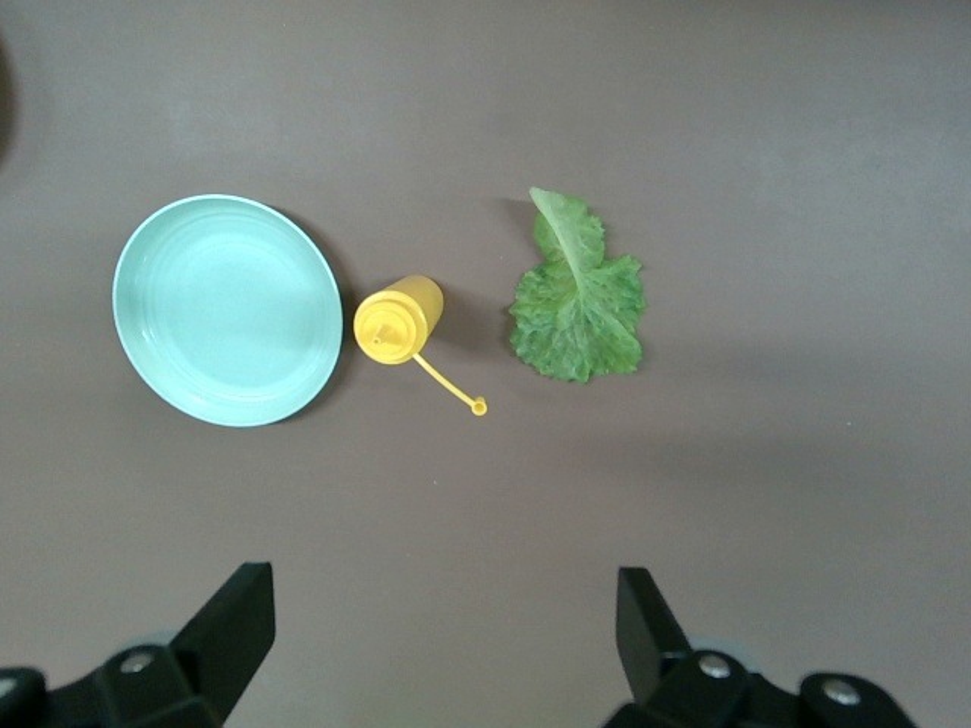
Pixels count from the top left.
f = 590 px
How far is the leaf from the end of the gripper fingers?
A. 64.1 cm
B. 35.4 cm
B
